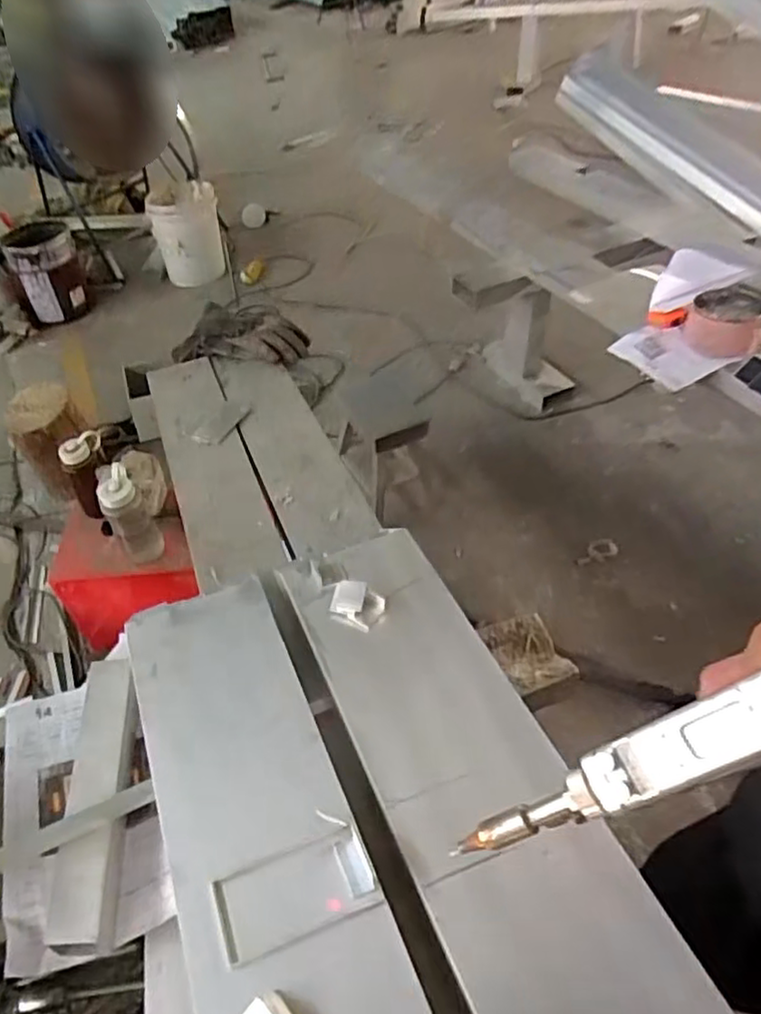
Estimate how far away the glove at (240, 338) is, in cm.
124.8
